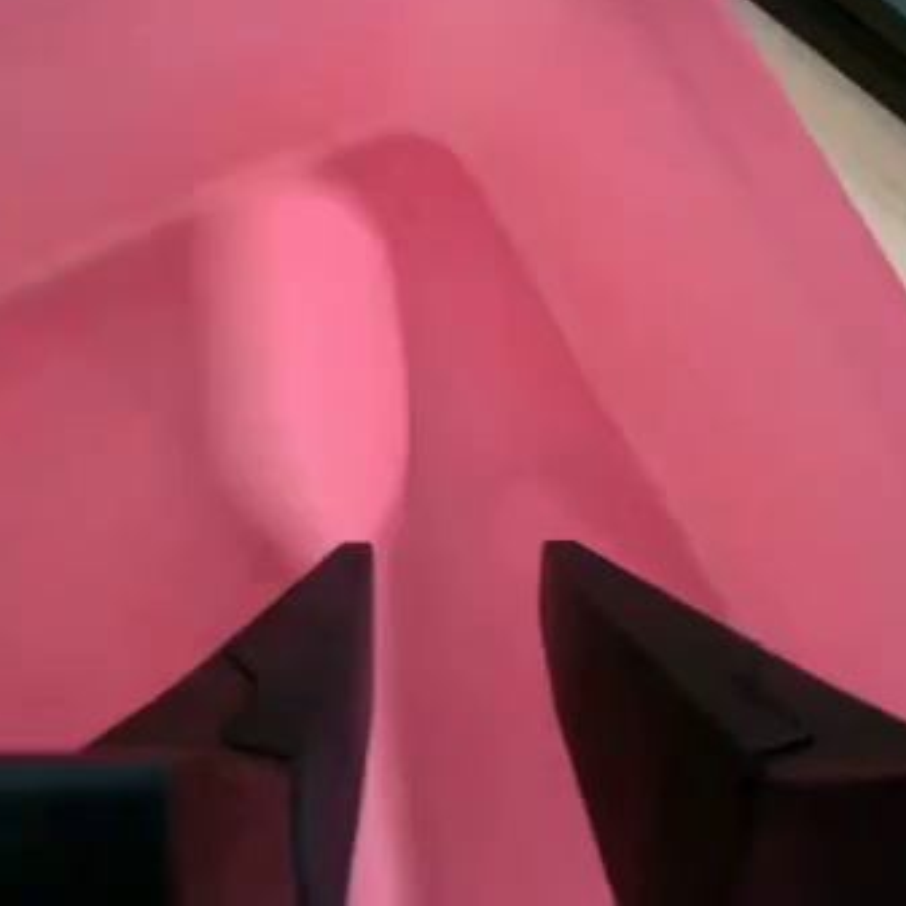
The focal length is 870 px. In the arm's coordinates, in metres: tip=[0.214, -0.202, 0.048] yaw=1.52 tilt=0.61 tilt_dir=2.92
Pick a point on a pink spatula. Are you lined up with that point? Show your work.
Pink spatula: at (299, 342)
Going straight down, the gripper lands at: (400, 596)
Gap right in the image ≈ -0.018 m
Gap up in the image ≈ 0.045 m
Image right, in the arm's axes = (cos(yaw), sin(yaw)) = (cos(1.52), sin(1.52)) = (0.051, 0.999)
Image up, in the arm's axes = (-sin(yaw), cos(yaw)) = (-0.999, 0.051)
Move = gap right * image right + gap up * image up = -0.018 * (0.051, 0.999) + 0.045 * (-0.999, 0.051) = (-0.046, -0.016) m
Goal = tip + move = (0.214, -0.202) + (-0.046, -0.016) = (0.168, -0.218) m
Distance to move = sqrt((-0.046)^2 + (-0.016)^2) = 0.049 m
Lined up (within 0.02 m)? 0.049 >= 0.02, so no
